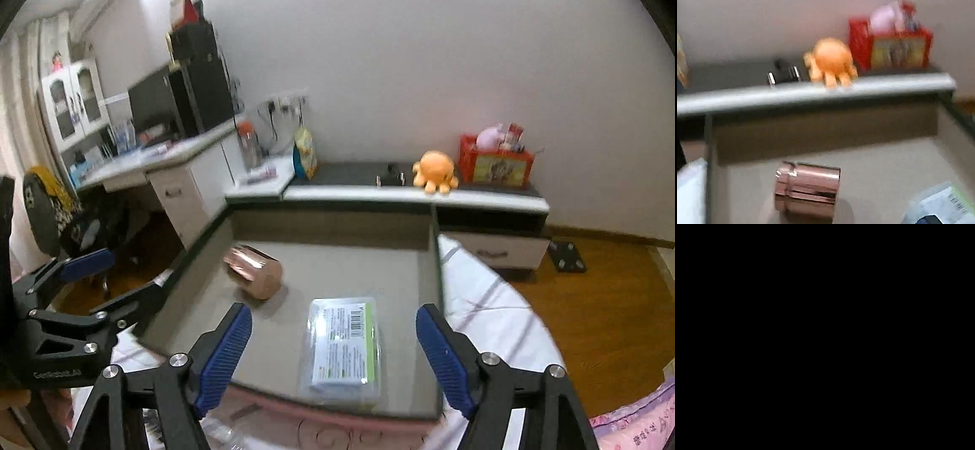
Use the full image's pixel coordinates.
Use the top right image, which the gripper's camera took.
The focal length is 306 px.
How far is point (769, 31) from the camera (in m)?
1.262
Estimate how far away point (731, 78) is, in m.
1.161
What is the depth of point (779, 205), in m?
0.248
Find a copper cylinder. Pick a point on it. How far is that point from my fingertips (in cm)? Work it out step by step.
Where the fingertips would meet: pixel (783, 209), depth ≈ 13.1 cm
Copper cylinder: pixel (807, 186), depth ≈ 23.6 cm
Ahead = object depth - fingertip depth = 23.6 - 13.1 = 10.5 cm
Right of the fingertips ≈ 1.9 cm
Down from the fingertips ≈ 1.0 cm
Distance = √(ahead² + right² + down²) = √(10.5² + 1.9² + 1.0²) = 10.7 cm
